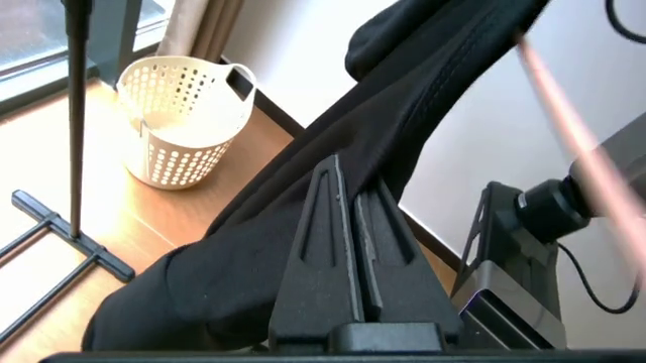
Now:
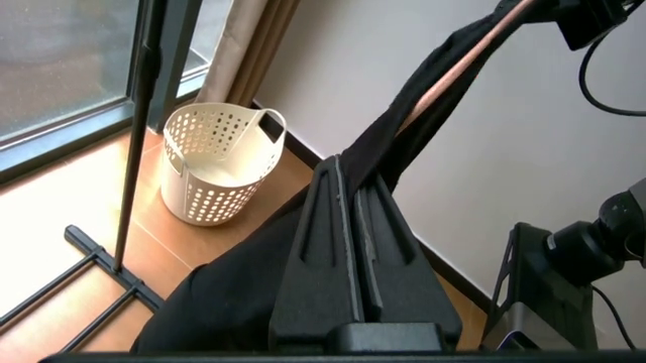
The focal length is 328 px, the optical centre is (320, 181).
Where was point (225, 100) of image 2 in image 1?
[189, 54]
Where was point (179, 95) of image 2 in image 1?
[136, 48]
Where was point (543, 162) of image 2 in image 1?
[516, 124]
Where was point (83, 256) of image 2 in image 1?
[35, 223]
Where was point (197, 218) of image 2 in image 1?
[162, 181]
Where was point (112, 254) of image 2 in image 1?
[68, 219]
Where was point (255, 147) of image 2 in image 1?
[223, 106]
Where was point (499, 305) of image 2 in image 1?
[468, 263]
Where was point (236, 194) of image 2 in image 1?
[203, 155]
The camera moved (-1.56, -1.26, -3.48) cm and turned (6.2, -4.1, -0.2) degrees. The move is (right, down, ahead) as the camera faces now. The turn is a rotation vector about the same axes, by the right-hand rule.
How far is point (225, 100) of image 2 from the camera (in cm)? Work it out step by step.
In image 1: (189, 54)
Lens distortion: small
Corrected for the turn = (189, 54) rotated by (-6.2, 4.1, 0.2) degrees = (220, 96)
Parallax in x = 220 - 225 = -5 px, too small to triangulate
Depth ~ 128.1 cm
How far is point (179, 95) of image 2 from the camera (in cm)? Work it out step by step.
In image 1: (136, 48)
Lens distortion: small
Corrected for the turn = (136, 48) rotated by (-6.2, 4.1, 0.2) degrees = (172, 91)
Parallax in x = 172 - 179 = -7 px, too small to triangulate
Depth ~ 137.9 cm
